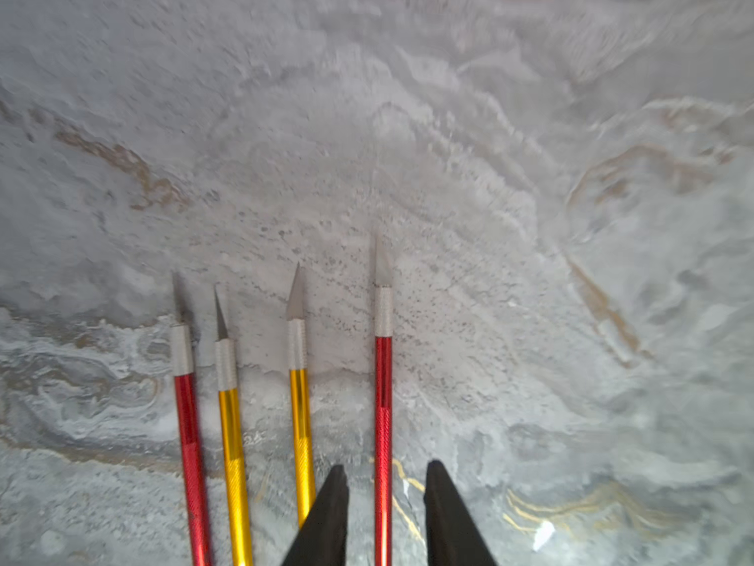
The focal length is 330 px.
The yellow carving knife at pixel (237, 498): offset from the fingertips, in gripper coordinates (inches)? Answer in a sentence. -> In the end effector's own frame, reaching the yellow carving knife at pixel (237, 498) takes a move of 2.5 in to the left, 2.0 in down and 1.0 in forward.
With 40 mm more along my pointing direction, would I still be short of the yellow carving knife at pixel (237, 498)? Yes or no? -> No
